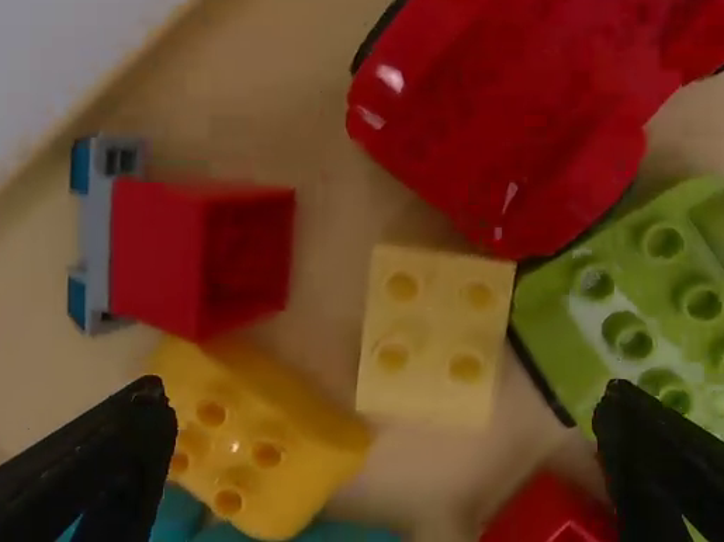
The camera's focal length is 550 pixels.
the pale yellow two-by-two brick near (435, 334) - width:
32 mm
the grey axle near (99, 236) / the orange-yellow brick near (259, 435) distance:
63 mm
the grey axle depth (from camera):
134 mm
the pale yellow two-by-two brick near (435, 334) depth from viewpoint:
128 mm
